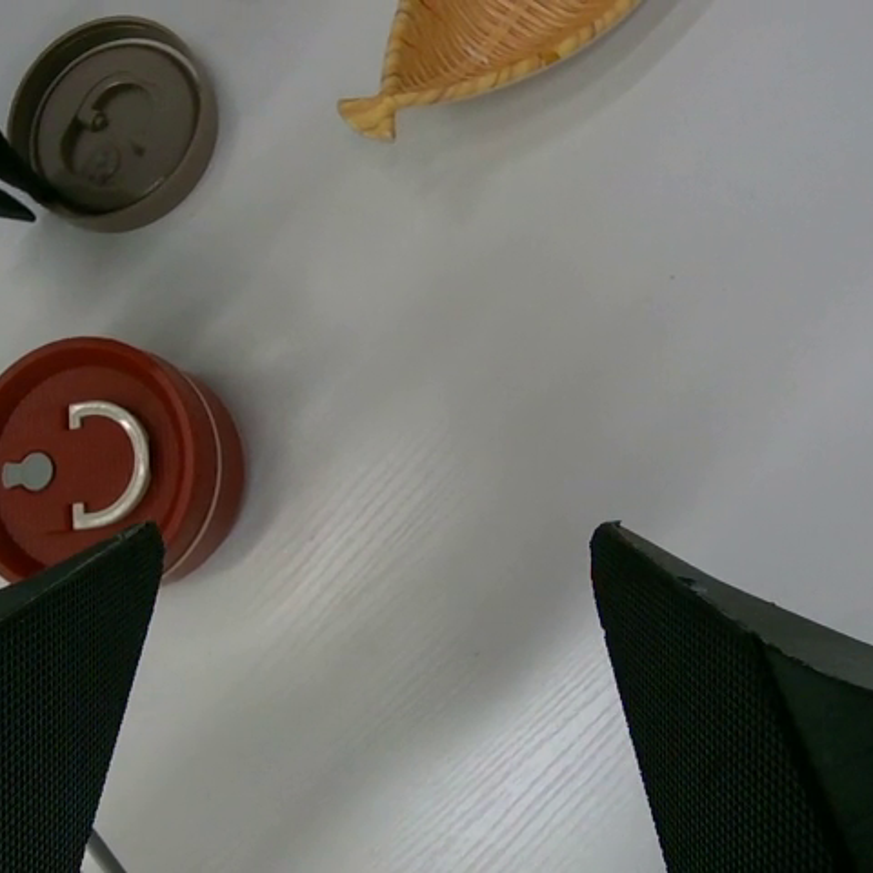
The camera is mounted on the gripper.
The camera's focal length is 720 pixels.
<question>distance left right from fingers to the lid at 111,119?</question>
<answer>14.9 centimetres to the left</answer>
